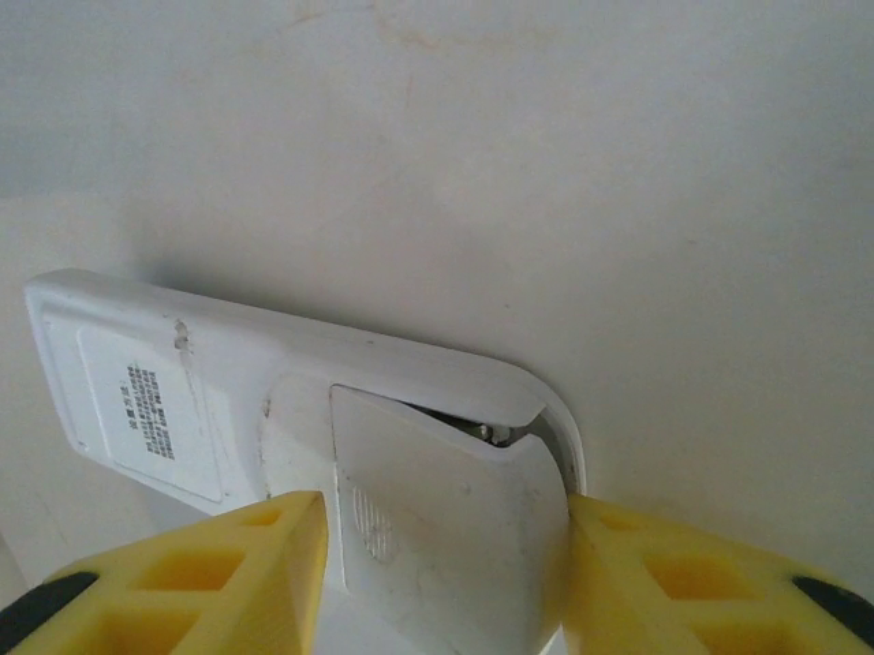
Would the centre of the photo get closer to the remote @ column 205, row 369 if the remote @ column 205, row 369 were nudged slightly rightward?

yes

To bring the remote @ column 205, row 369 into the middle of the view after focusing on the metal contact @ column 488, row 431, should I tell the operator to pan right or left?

left

